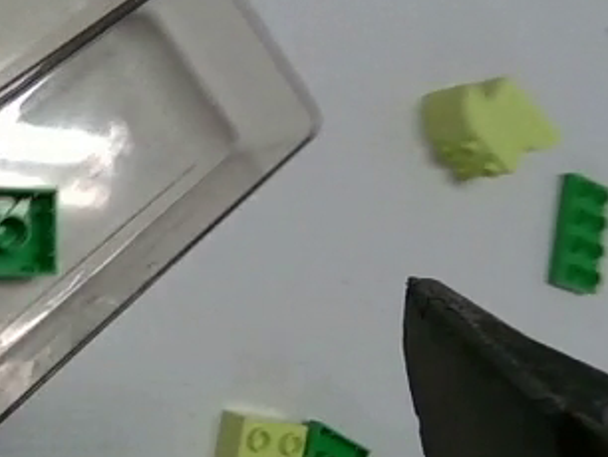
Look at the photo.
Could you estimate how far the spot at pixel <18, 18> is from the camera, in millimetres?
=> It's about 295 millimeters away.
Let me know the depth of the spot at pixel <601, 350>. (in millimetres)
=> 478 millimeters, roughly.
How far away from the viewer does the spot at pixel <267, 303> sit, in millimetres?
=> I'd say 352 millimeters.
Does the spot at pixel <94, 50> appear closer to the camera than the spot at pixel <366, 213> in this picture? Write 1 for yes and 0 for no.
=> 1
Does the spot at pixel <316, 257> lie beyond 200 millimeters of the camera? Write 1 for yes and 0 for no.
=> 1
